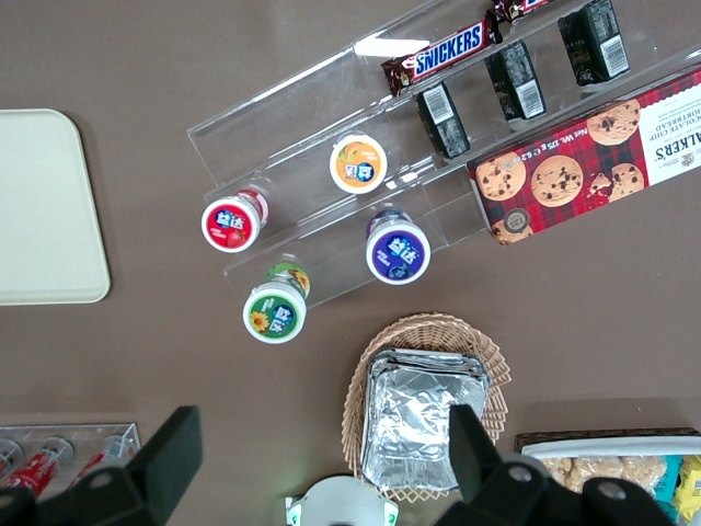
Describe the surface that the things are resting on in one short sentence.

They are on a plain, smooth, brownish-grey surface.

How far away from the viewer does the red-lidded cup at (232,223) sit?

Approx. 41 centimetres

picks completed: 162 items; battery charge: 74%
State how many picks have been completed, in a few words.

162 items

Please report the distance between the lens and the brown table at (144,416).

Approx. 67 centimetres

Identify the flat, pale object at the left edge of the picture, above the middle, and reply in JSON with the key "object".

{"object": "white rectangular tray or board with rounded corners"}

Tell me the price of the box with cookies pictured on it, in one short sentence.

I can't tell its price from the photo.

